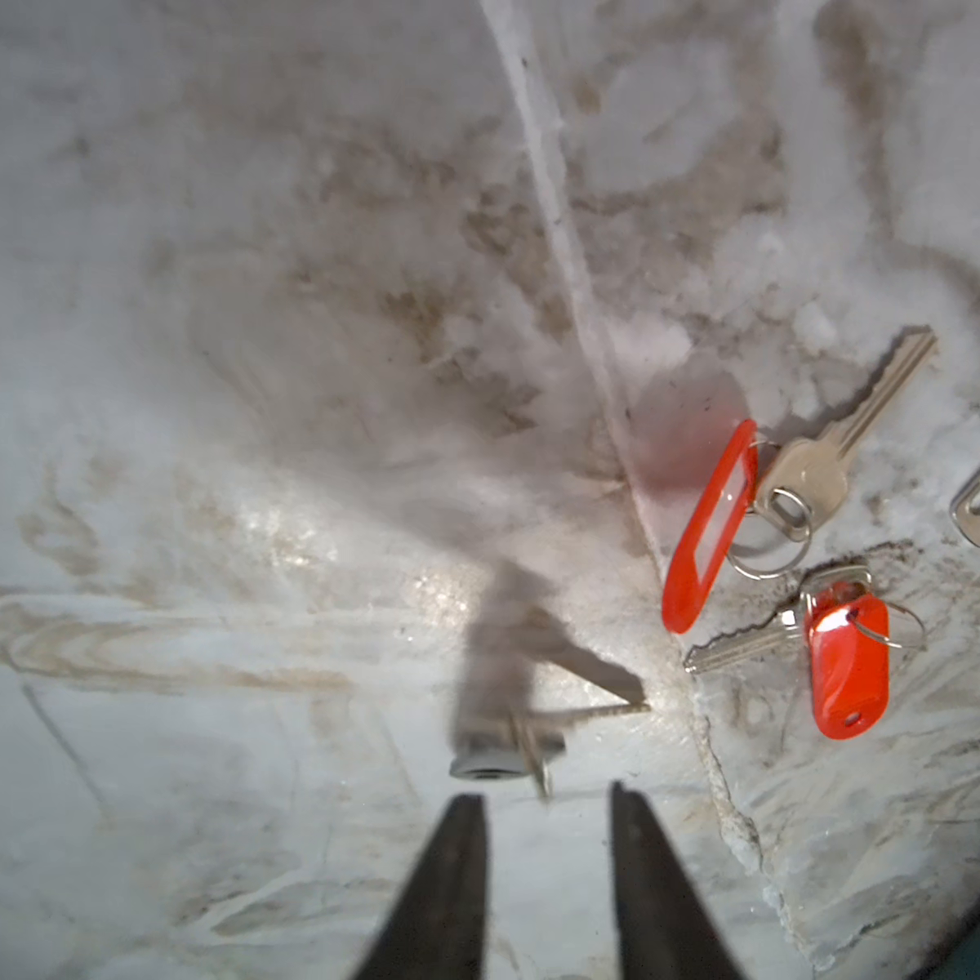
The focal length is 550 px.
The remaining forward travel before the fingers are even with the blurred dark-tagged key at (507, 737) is 0.044 m.
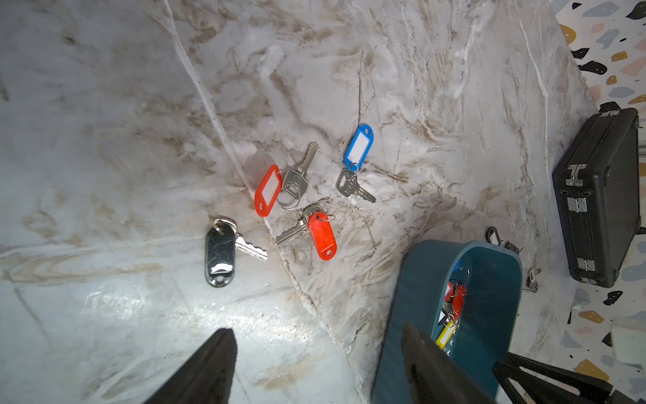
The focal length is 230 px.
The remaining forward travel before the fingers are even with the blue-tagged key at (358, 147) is 0.166 m.
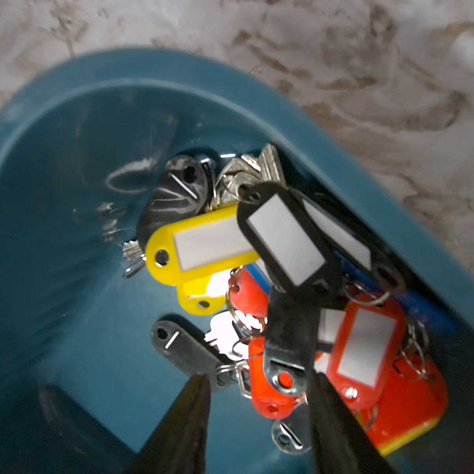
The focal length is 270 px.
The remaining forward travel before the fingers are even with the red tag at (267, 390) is 0.020 m.
